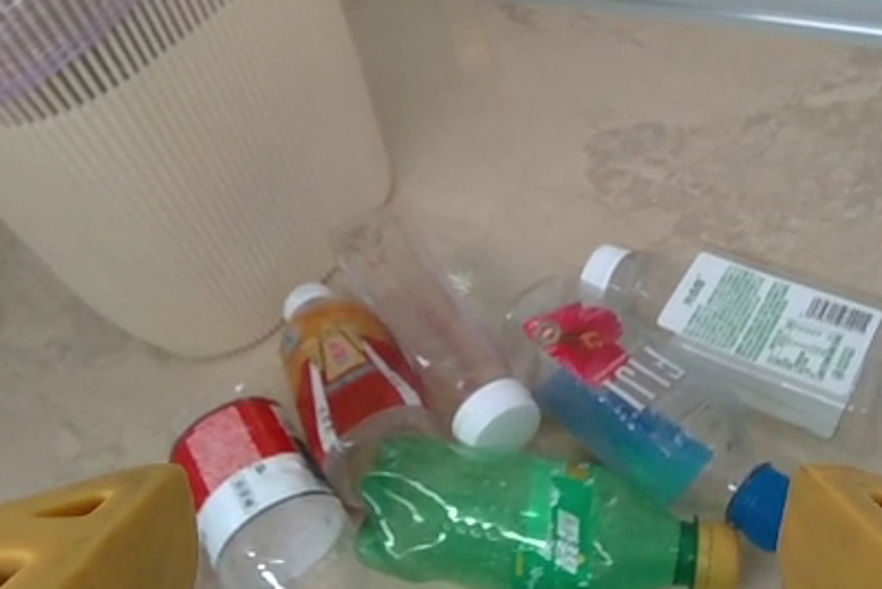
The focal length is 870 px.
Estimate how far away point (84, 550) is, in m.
0.072
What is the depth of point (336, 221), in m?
0.539
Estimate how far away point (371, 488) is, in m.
0.379
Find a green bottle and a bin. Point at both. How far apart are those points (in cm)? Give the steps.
Green bottle: at (532, 526), depth ≈ 35.3 cm
Bin: at (113, 89), depth ≈ 38.8 cm
Difference in the image plane ≈ 26.0 cm
Depth difference = 38.8 - 35.3 = 3.5 cm
Total distance = √(difference in the image plane² + depth difference²) = √(26.0² + 3.5²) = 26.2 cm
